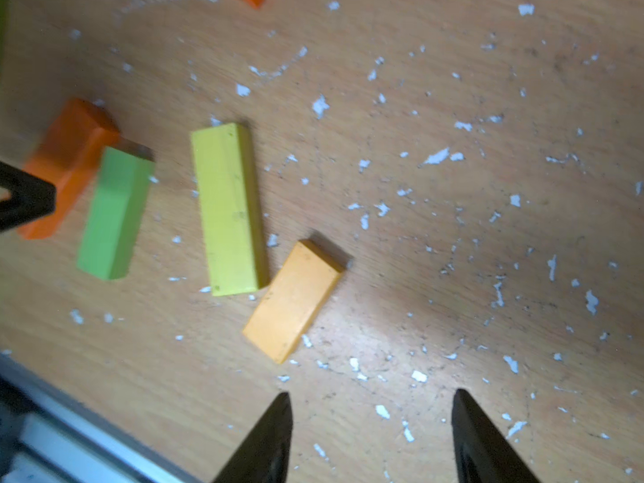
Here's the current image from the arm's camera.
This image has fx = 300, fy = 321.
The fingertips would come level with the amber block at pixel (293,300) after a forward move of 68 millimeters.
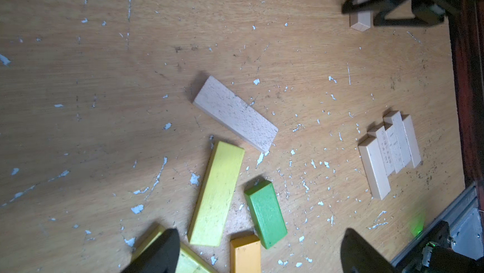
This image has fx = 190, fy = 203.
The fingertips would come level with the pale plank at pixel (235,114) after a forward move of 112 millimeters.
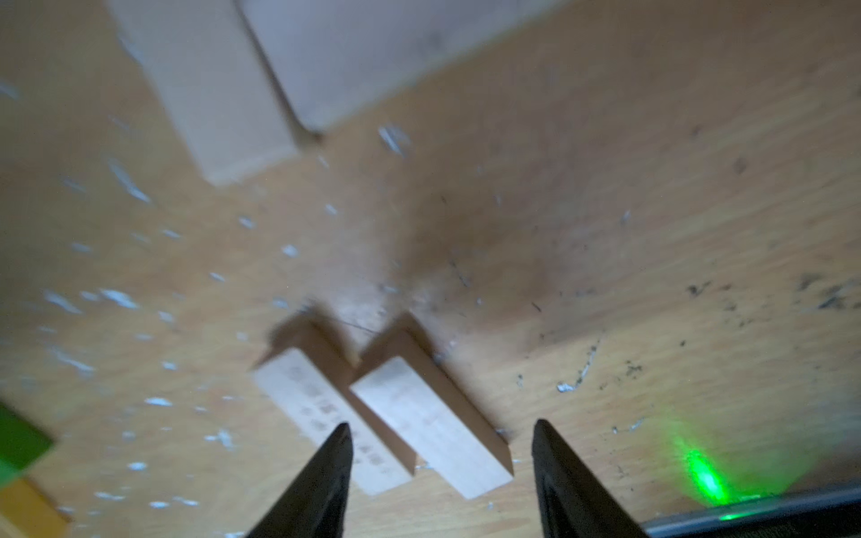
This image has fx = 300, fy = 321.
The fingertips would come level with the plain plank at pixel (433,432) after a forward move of 11 millimeters.
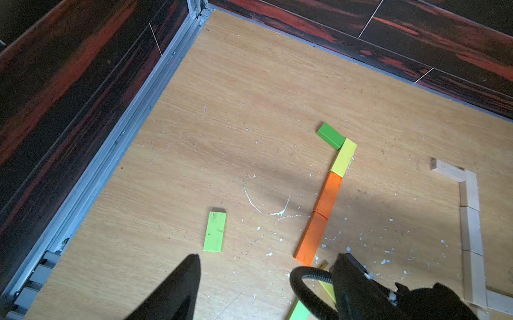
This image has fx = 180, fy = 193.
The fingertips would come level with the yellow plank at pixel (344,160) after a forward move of 290 millimeters.
